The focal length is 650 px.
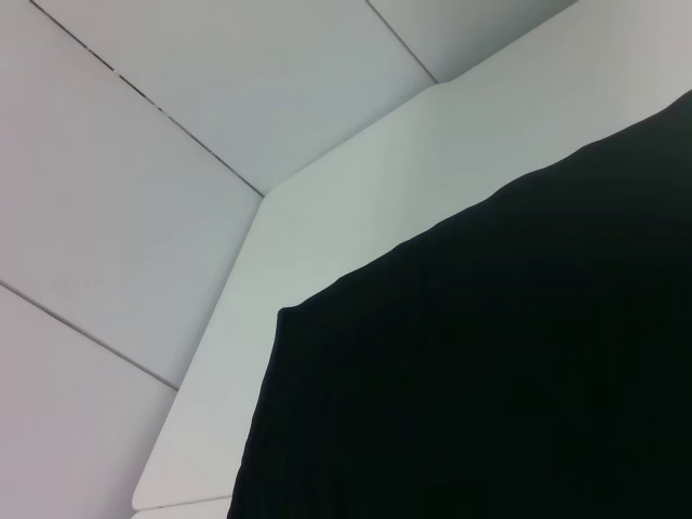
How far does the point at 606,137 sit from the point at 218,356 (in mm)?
574

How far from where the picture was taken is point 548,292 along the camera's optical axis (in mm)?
518

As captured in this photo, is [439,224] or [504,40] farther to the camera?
[504,40]

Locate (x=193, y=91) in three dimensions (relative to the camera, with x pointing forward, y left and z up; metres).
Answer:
(1.015, 0.246, 0.263)

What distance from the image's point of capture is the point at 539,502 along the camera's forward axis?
0.42 m

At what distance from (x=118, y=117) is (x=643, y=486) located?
34.75 inches

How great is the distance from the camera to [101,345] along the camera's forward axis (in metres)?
0.89

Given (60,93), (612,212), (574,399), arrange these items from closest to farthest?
1. (574,399)
2. (612,212)
3. (60,93)

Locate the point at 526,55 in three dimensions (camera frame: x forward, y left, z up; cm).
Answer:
(79.5, -20.9, 24.9)

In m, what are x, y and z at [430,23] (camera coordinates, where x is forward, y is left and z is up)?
(0.868, -0.103, 0.314)

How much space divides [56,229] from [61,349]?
6.44 inches

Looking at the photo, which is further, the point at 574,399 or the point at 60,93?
the point at 60,93

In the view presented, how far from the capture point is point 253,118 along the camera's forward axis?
1.04m

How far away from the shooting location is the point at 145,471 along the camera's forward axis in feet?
2.81

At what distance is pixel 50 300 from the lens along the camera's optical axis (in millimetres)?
860

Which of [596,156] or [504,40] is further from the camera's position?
[504,40]

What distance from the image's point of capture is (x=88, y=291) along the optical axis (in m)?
0.90

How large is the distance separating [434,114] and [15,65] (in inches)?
22.74

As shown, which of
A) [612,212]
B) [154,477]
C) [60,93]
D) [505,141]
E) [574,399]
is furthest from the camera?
[60,93]

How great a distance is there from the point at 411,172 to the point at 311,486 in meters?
0.40

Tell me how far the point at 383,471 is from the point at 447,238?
243 millimetres

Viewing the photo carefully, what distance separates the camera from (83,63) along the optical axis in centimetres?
98.1

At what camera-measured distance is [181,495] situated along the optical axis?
0.75m
